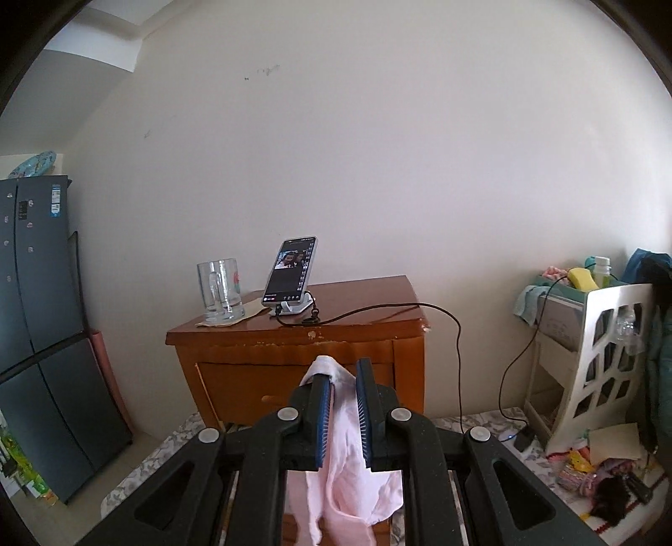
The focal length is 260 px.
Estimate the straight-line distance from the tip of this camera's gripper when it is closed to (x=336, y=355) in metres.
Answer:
0.263

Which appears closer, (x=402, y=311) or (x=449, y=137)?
(x=402, y=311)

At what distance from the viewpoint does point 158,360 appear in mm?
1012

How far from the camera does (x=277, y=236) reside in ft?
2.476

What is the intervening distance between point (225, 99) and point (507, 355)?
1319 mm

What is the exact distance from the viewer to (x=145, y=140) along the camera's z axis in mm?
747

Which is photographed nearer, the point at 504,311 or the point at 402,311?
the point at 402,311

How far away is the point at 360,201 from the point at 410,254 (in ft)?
0.670

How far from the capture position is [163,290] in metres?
0.899

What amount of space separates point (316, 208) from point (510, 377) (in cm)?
83.6

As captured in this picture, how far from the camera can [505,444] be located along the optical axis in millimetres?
528

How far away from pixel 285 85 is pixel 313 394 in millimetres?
919

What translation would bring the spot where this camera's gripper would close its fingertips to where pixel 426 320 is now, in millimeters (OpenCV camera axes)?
(116, -3, 210)

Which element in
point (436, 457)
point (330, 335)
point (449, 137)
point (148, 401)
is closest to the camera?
point (436, 457)

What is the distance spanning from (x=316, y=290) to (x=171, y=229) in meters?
0.661

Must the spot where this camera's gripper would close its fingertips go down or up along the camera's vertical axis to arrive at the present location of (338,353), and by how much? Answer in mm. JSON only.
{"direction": "down", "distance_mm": 50}

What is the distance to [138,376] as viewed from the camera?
1.091 m

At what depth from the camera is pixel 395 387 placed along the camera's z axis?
0.378 m

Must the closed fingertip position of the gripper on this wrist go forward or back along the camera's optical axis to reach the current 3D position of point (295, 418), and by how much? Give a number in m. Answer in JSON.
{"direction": "back", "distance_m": 0.057}

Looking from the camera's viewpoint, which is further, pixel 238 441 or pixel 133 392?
pixel 133 392

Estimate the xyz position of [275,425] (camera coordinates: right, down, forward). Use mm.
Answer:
(-19, 38, 68)

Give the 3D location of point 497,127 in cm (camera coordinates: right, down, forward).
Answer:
(48.0, -51.5, 55.1)

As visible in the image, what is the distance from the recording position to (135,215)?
84.1 centimetres

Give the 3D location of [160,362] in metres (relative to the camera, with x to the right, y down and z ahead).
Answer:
(-0.886, 0.324, 1.013)

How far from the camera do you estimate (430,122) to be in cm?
59.2

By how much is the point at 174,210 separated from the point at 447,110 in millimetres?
1009

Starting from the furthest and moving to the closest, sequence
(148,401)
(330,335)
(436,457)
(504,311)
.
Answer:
(148,401)
(504,311)
(330,335)
(436,457)
